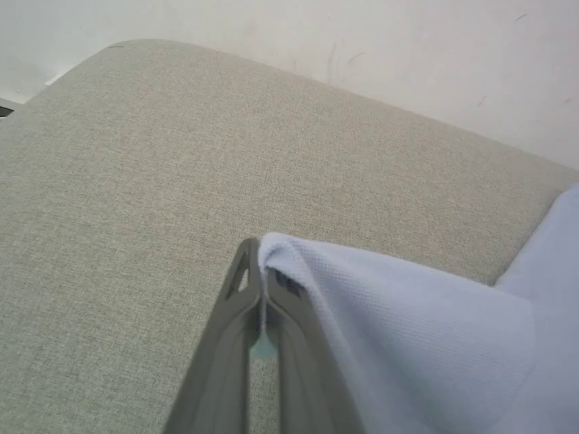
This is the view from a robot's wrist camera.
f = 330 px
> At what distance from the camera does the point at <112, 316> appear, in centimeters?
18 centimeters
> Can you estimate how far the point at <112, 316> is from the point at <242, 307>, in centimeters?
14 centimeters
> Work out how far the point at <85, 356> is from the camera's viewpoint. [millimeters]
168 millimeters
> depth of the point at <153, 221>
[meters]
0.22 meters
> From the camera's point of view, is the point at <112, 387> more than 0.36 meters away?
no
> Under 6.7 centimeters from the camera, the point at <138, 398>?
no
